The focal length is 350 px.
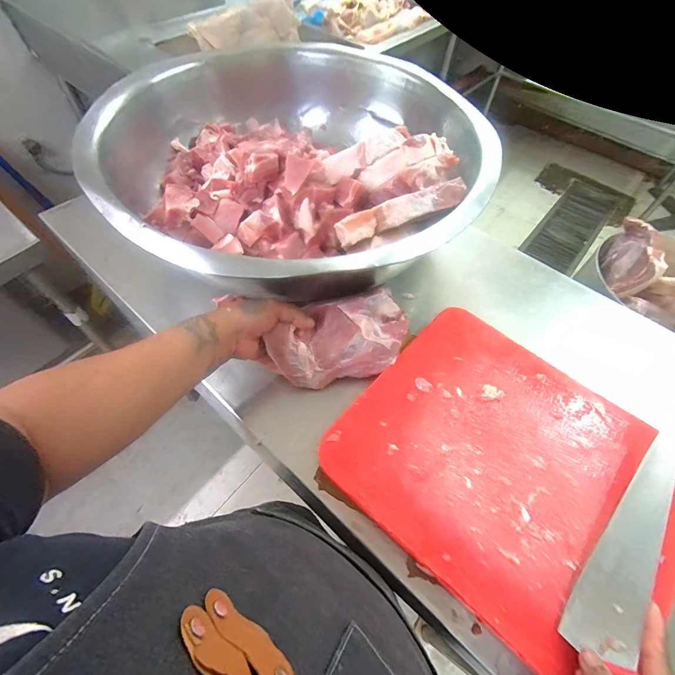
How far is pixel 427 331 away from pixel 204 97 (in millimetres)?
665

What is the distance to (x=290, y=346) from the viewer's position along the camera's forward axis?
0.483 meters

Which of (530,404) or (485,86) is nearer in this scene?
(530,404)

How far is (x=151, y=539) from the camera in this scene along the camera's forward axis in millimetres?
214

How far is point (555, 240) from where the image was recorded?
2.145 metres

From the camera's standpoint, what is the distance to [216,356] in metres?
0.423

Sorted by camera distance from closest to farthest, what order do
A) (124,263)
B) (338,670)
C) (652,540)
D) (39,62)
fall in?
(338,670)
(652,540)
(124,263)
(39,62)

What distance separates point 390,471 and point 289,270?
27.5 centimetres

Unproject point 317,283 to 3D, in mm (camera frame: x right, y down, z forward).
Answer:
(-29, -80, 525)

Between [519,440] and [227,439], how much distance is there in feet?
3.993

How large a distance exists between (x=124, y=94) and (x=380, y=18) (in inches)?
49.66

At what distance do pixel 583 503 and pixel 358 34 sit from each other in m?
1.645

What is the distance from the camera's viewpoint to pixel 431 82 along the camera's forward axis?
2.317 feet

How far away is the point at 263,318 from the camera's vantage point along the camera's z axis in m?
0.450

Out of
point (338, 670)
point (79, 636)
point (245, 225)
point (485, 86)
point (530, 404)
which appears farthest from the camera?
point (485, 86)

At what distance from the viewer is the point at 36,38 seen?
3.462 ft

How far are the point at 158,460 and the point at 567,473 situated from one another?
138.4cm

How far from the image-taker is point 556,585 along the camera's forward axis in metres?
0.380

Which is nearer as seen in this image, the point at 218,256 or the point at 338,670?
the point at 338,670

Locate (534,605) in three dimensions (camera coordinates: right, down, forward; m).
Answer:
(0.208, 0.284, 0.371)

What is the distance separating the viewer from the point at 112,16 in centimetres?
124.2

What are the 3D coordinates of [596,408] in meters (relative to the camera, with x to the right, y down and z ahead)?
(0.352, 0.097, 0.477)

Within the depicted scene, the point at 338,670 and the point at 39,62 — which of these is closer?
the point at 338,670
